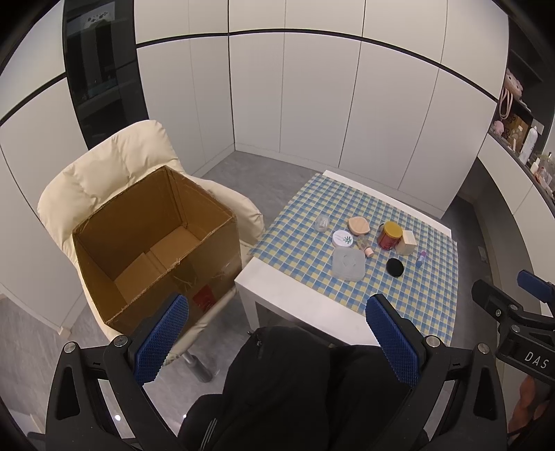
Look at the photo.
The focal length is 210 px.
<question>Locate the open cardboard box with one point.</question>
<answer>column 156, row 243</answer>
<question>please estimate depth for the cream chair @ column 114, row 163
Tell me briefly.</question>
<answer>19.6 inches from the camera.</answer>
